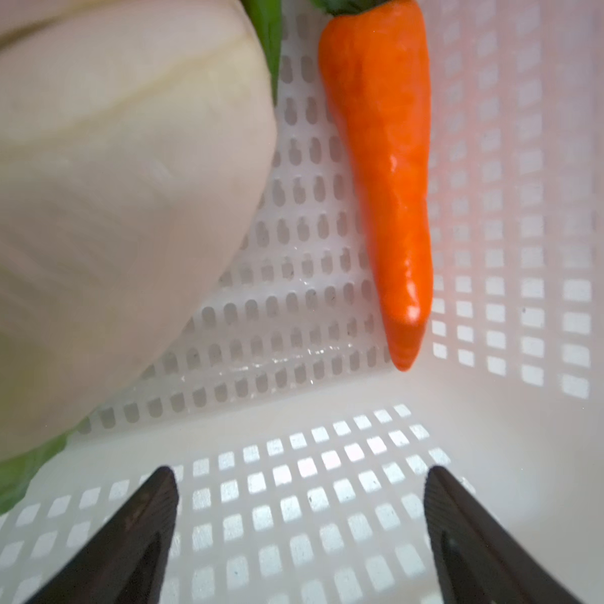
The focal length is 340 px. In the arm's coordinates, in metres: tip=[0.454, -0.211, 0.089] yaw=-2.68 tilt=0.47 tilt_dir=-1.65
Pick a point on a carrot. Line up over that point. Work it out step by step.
Carrot: at (374, 53)
Spot straight below the gripper: (260, 398)
Gap right in the image: about 0.040 m
Gap up in the image: about 0.136 m
Image right, in the arm's axes = (cos(yaw), sin(yaw)) = (cos(-2.68), sin(-2.68)) = (-0.895, -0.445)
Image up, in the arm's axes = (-sin(yaw), cos(yaw)) = (0.445, -0.895)
Move = gap right * image right + gap up * image up = 0.040 * (-0.895, -0.445) + 0.136 * (0.445, -0.895) = (0.025, -0.140) m
Target = tip + move = (0.454, -0.211) + (0.025, -0.140) = (0.479, -0.351) m
Distance to move = sqrt(0.025^2 + (-0.140)^2) = 0.142 m
Lined up before the move (within 0.02 m)? 0.142 >= 0.02, so no
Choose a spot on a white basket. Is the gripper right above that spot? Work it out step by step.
White basket: at (585, 363)
Spot straight below the gripper: (260, 398)
Gap right in the image: about 0.105 m
Gap up in the image: about 0.027 m
Image right, in the arm's axes = (cos(yaw), sin(yaw)) = (cos(-2.68), sin(-2.68)) = (-0.895, -0.445)
Image up, in the arm's axes = (-sin(yaw), cos(yaw)) = (0.445, -0.895)
Move = gap right * image right + gap up * image up = 0.105 * (-0.895, -0.445) + 0.027 * (0.445, -0.895) = (-0.082, -0.071) m
Target = tip + move = (0.454, -0.211) + (-0.082, -0.071) = (0.372, -0.282) m
Distance to move = sqrt((-0.082)^2 + (-0.071)^2) = 0.108 m
Lined up (within 0.02 m)? 0.108 >= 0.02, so no
